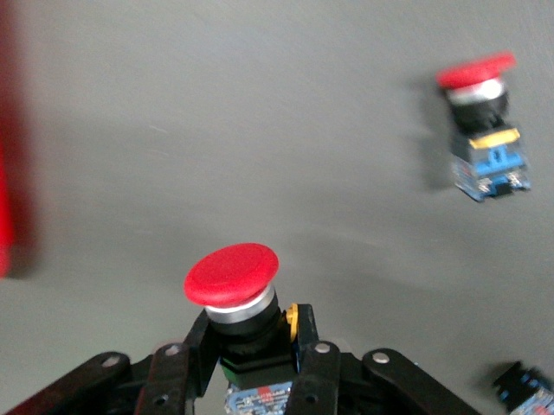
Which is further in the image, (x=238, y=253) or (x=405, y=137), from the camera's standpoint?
(x=405, y=137)

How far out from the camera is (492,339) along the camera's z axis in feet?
0.860

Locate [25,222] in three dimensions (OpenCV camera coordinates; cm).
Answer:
(-21.9, 1.0, 28.6)

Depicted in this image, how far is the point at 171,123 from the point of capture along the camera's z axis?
0.239 metres

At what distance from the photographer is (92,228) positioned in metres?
0.279

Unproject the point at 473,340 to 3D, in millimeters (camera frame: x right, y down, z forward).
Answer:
(155, 103, 265)

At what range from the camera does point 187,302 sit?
0.958 feet

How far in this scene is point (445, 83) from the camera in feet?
0.610

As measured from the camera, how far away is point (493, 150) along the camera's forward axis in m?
0.182

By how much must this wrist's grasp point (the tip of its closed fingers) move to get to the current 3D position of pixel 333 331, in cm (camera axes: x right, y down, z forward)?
(5.6, 3.9, 11.7)

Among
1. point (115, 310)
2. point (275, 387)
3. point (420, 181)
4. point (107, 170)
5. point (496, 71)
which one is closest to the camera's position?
point (275, 387)

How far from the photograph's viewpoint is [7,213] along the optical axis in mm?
271

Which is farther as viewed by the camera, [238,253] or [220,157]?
[220,157]

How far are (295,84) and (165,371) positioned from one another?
0.182 metres

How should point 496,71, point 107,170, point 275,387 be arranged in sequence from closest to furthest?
point 275,387 < point 496,71 < point 107,170

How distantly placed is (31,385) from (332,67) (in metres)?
0.437

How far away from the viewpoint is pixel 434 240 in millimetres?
242

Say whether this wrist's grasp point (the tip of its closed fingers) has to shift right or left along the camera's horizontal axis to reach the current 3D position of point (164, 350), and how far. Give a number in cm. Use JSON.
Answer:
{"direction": "left", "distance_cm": 3.0}

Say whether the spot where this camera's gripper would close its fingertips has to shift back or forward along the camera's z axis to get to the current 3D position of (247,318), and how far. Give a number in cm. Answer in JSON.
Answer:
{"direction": "back", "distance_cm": 3.6}

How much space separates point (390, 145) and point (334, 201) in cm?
5.4

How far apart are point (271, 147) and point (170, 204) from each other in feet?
0.303

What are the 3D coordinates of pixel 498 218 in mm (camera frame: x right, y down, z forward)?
(151, 5, 230)

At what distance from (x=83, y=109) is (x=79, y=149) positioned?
1.22 inches

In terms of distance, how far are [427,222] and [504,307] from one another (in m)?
0.093

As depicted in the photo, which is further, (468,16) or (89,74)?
(89,74)

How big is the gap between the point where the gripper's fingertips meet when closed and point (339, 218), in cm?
11.4

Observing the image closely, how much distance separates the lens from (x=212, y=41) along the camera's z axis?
8.53 inches
